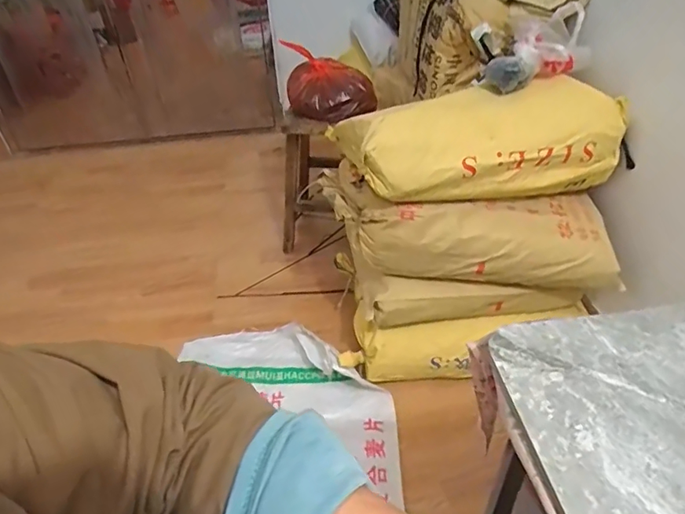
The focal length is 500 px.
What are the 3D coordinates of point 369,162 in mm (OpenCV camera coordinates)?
(56, -195, 1025)

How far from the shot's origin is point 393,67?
7.095 ft

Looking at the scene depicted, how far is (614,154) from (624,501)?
1.045 metres

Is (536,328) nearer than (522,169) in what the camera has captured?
Yes

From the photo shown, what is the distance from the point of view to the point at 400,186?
3.399 feet

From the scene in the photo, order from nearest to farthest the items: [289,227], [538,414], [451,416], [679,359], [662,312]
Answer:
[538,414]
[679,359]
[662,312]
[451,416]
[289,227]

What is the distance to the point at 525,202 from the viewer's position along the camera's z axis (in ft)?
4.016

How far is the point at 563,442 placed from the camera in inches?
15.05

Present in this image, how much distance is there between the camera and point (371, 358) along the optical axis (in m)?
1.316

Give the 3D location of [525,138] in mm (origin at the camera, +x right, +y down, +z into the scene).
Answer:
(406, -263, 1107)

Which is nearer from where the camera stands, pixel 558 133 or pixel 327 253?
pixel 558 133

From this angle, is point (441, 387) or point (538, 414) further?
point (441, 387)

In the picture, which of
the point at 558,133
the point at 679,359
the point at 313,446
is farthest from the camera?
the point at 558,133

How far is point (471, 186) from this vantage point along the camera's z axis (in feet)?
3.634

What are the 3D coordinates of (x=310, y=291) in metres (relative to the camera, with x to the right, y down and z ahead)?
(-0.112, 0.120, 1.754)

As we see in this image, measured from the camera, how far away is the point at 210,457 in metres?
0.265

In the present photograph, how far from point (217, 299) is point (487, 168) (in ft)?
3.501

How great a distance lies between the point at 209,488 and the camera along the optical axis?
26.4 cm

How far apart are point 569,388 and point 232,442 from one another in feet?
0.968

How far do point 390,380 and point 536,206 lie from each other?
1.915ft

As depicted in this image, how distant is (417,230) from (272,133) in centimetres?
192.3

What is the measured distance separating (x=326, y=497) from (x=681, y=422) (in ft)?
1.032

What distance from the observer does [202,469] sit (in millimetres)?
265
